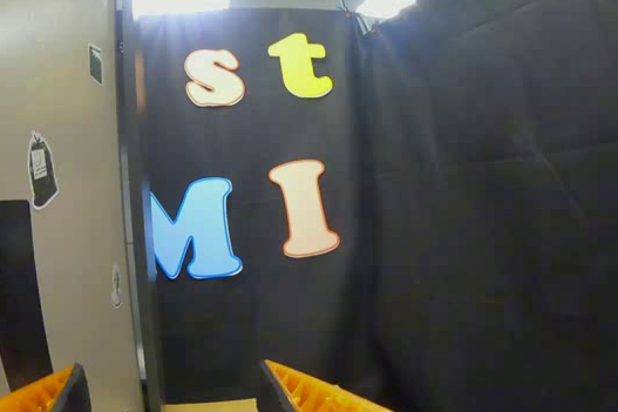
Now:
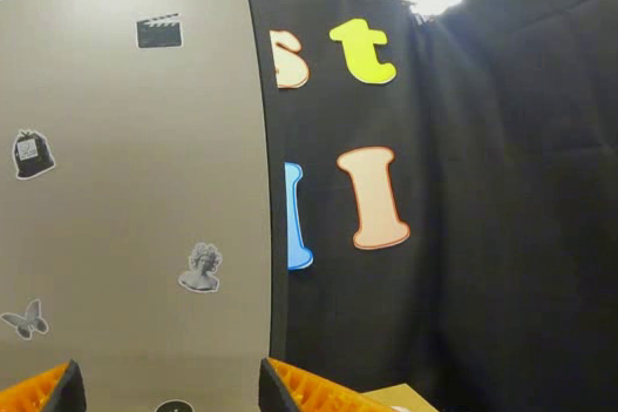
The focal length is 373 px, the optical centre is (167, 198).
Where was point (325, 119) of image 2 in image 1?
[258, 134]
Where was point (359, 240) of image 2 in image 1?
[289, 248]
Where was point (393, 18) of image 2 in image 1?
[334, 30]
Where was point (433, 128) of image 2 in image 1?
[367, 139]
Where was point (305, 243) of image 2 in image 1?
[234, 252]
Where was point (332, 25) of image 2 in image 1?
[271, 41]
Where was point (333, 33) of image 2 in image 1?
[272, 49]
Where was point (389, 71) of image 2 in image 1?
[326, 84]
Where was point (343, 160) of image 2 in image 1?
[274, 173]
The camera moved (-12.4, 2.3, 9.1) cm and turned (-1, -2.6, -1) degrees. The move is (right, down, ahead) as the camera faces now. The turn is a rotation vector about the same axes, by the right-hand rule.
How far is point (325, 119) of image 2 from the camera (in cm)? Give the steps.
Same point in image 1: (258, 134)
Lens distortion: too large to triangulate
Depth by eye ≈ 93.5 cm
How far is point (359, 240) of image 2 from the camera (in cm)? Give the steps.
Same point in image 1: (289, 248)
Lens distortion: too large to triangulate
Depth by eye ≈ 84.0 cm
